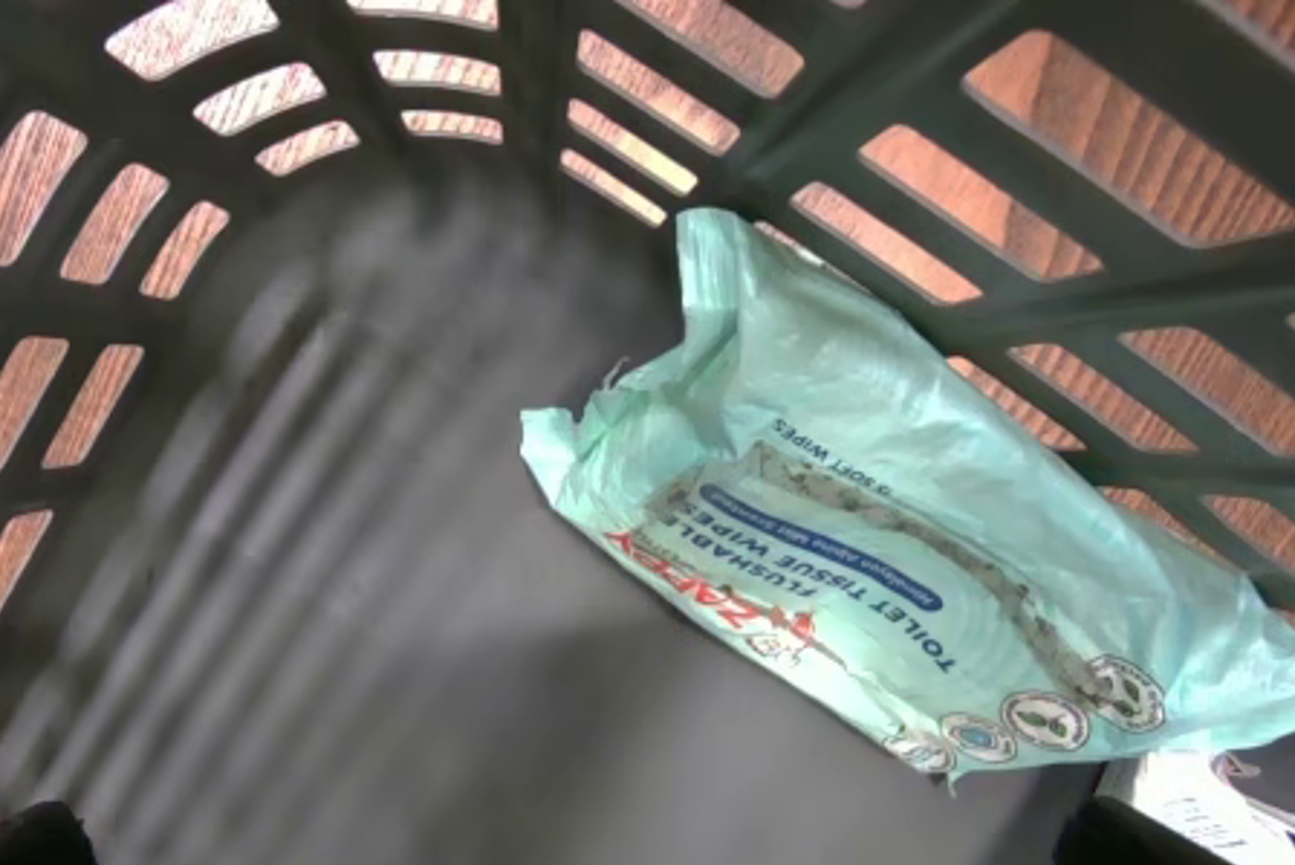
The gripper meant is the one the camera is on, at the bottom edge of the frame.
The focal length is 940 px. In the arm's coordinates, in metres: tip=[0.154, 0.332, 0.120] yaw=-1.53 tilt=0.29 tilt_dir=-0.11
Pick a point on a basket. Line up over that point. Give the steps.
Basket: pixel (4, 435)
Where the gripper would land: (552, 598)
Offset right in the image ≈ -0.085 m
Offset up in the image ≈ 0.037 m
Image right, in the arm's axes = (cos(yaw), sin(yaw)) = (cos(-1.53), sin(-1.53)) = (0.041, -0.999)
Image up, in the arm's axes = (-sin(yaw), cos(yaw)) = (0.999, 0.041)
Move = offset right · image right + offset up · image up = -0.085 · (0.041, -0.999) + 0.037 · (0.999, 0.041) = (0.033, 0.086) m
Target = tip + move = (0.154, 0.332) + (0.033, 0.086) = (0.187, 0.418) m
Distance to move = √(0.033² + 0.086²) = 0.092 m
Lined up before moving (within 0.02 m)? 0.092 ≥ 0.02, so no
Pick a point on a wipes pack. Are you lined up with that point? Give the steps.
Wipes pack: pixel (897, 551)
Where the gripper would land: (552, 598)
Offset right in the image ≈ 0.055 m
Offset up in the image ≈ 0.020 m
Image right, in the arm's axes = (cos(yaw), sin(yaw)) = (cos(-1.53), sin(-1.53)) = (0.041, -0.999)
Image up, in the arm's axes = (-sin(yaw), cos(yaw)) = (0.999, 0.041)
Move = offset right · image right + offset up · image up = 0.055 · (0.041, -0.999) + 0.020 · (0.999, 0.041) = (0.022, -0.054) m
Target = tip + move = (0.154, 0.332) + (0.022, -0.054) = (0.176, 0.278) m
Distance to move = √(0.022² + (-0.054)²) = 0.058 m
Lined up (within 0.02 m)? 0.058 ≥ 0.02, so no
